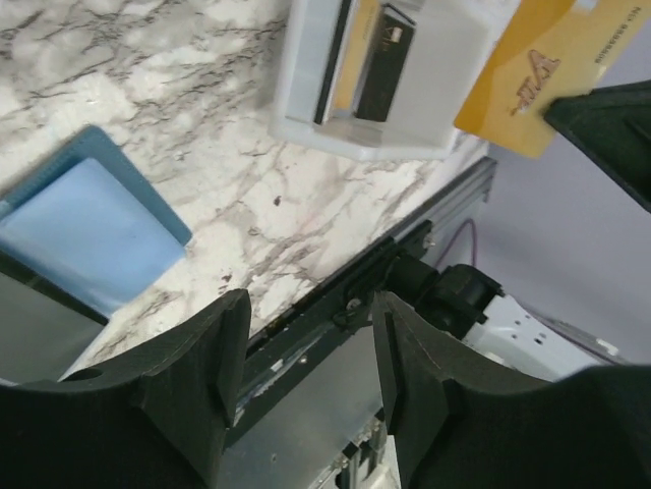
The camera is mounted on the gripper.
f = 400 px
lens-to-gold credit card near (539, 76) distance: 7.9 inches
lens-to-spot at pixel (557, 255) distance: 28.4 inches
lens-to-spot at pixel (128, 120) distance: 8.8 inches
lens-to-spot at pixel (240, 104) distance: 10.8 inches
lens-to-spot at pixel (535, 226) distance: 28.5 inches
